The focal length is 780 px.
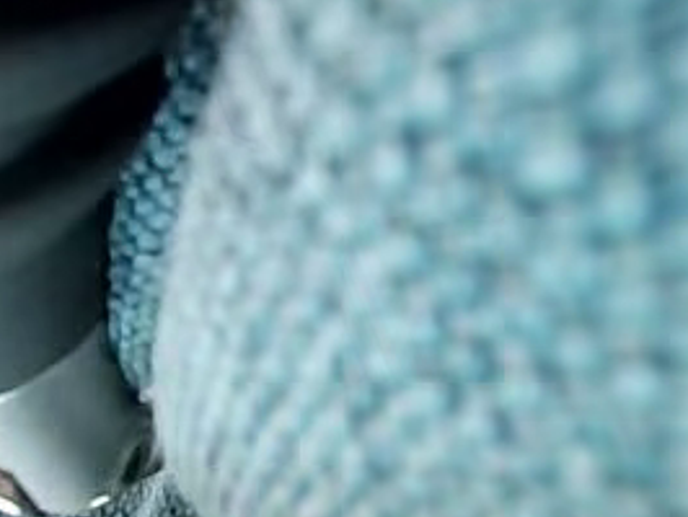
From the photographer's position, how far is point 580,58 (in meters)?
0.04

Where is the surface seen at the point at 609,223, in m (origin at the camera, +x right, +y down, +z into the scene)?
(0.015, -0.002, 0.044)

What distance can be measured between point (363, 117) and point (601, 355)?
0.02 m

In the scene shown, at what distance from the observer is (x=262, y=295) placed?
56 mm

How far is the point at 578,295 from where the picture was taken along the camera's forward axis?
45mm

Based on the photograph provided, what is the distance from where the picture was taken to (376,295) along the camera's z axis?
0.167 ft

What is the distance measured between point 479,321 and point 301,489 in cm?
2.0

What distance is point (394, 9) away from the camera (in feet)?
0.15

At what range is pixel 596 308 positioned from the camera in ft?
0.15

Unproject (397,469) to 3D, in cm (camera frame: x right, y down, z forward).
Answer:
(0.4, 1.4, 5.4)

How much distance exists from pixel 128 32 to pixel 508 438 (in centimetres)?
3.5

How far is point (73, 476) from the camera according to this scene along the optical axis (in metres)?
0.08

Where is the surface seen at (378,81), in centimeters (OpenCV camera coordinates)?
(0.2, -1.1, 4.8)

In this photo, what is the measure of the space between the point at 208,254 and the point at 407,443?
20mm

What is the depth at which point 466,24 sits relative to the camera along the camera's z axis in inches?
1.76

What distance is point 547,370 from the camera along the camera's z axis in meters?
0.05

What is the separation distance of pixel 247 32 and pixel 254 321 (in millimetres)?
20
